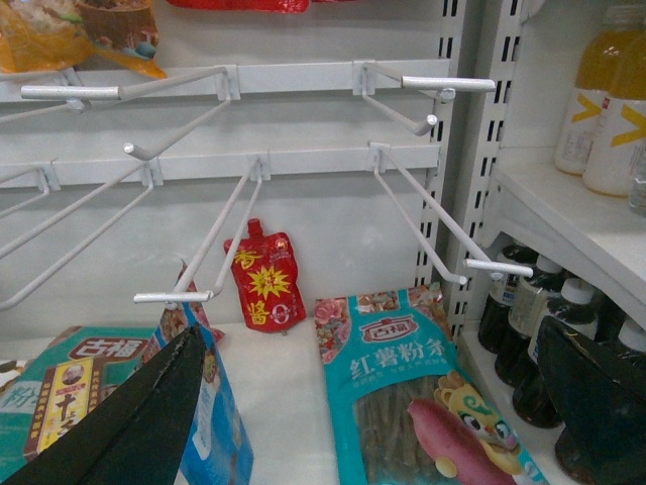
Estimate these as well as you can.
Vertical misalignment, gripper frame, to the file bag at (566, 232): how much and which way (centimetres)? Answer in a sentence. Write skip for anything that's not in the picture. skip
